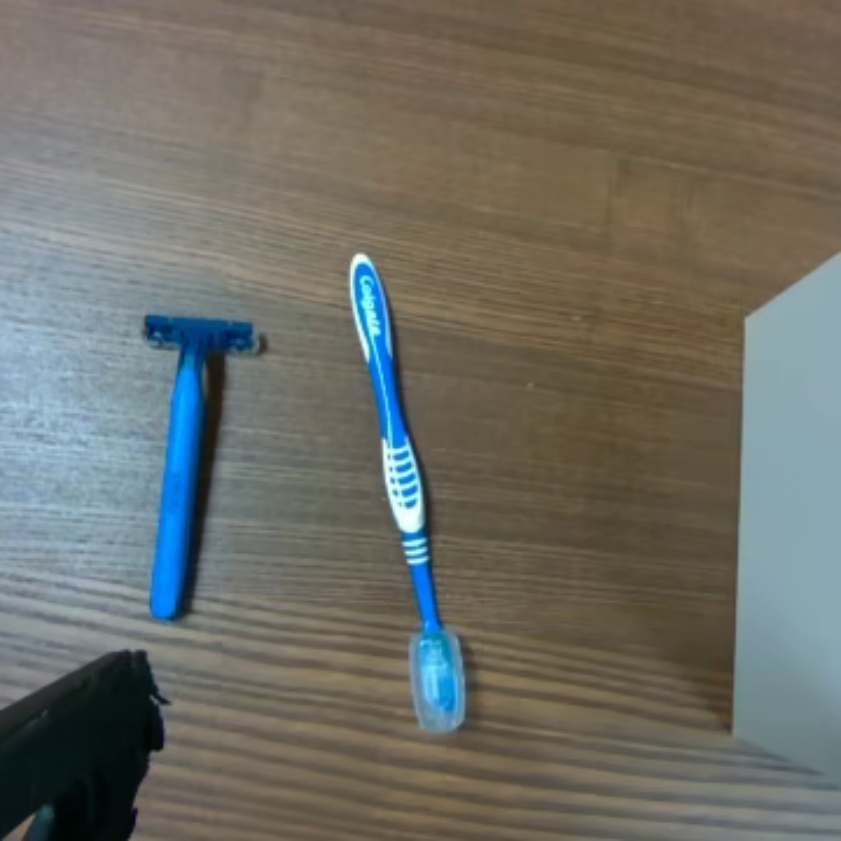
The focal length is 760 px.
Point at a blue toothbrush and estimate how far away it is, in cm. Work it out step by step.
Position in the image: (435, 652)
Edge pixels: (373, 264), (445, 731)
Size in pixels = √((445 - 373)² + (731 - 264)²) = 473 px
Physical size ≈ 18.2 cm
Depth = focal length · physical size / size in pixels = 760 · 18.2 / 473 = 29.2 cm
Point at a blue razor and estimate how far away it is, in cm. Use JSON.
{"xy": [202, 337], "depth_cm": 28.7}
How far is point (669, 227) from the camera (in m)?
0.352
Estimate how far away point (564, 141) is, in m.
0.351
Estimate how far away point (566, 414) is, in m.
0.323
